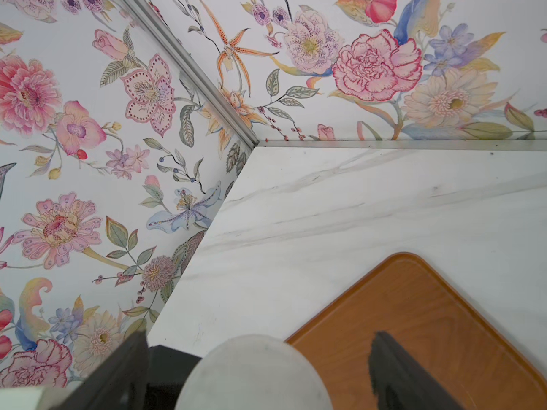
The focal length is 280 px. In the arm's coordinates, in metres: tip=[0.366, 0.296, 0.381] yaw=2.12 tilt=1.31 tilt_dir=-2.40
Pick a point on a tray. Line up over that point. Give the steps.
Tray: at (402, 299)
Spot straight below the gripper: (266, 355)
Offset right in the picture ≈ 0.006 m
Offset up in the picture ≈ 0.156 m
Picture right, in the arm's axes = (cos(yaw), sin(yaw)) = (cos(2.12), sin(2.12)) = (-0.522, 0.853)
Picture up, in the arm's axes = (-sin(yaw), cos(yaw)) = (-0.853, -0.522)
Move = offset right × picture right + offset up × picture up = 0.006 × (-0.522, 0.853) + 0.156 × (-0.853, -0.522) = (-0.136, -0.076) m
Target = tip + move = (0.366, 0.296) + (-0.136, -0.076) = (0.230, 0.220) m
Distance to move = √((-0.136)² + (-0.076)²) = 0.156 m
Lined up before moving (within 0.02 m)? 0.156 ≥ 0.02, so no
